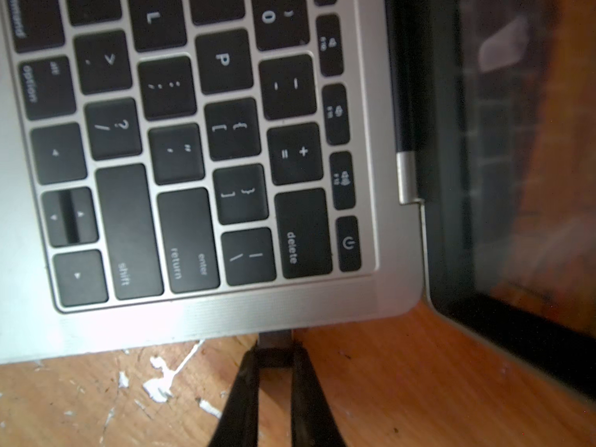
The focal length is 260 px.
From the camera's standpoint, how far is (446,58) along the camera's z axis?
77 millimetres

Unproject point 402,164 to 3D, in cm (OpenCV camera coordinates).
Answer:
(3.2, -1.7, 8.3)

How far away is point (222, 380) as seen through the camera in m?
0.100

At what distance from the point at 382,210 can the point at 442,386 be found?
2.80 inches

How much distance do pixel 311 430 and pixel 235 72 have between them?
3.51 inches

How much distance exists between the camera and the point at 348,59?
0.076 metres

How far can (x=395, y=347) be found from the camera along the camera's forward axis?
103mm

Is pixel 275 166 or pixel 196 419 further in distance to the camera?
pixel 196 419

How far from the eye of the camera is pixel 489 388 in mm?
108

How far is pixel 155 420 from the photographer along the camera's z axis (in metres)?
0.100

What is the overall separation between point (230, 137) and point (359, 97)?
3.9 centimetres

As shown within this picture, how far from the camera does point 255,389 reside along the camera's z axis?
0.245 ft

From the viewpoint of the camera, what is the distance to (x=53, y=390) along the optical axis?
0.095 meters

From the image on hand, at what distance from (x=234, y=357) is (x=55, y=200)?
0.077 metres

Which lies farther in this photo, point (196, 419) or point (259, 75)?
point (196, 419)

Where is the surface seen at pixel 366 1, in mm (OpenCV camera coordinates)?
(19, -58, 74)

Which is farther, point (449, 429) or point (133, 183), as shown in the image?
point (449, 429)

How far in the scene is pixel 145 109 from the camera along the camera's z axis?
7.3 cm

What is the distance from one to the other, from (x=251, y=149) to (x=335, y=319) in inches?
2.35

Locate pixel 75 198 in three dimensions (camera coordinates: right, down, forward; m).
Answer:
(-0.068, -0.007, 0.075)
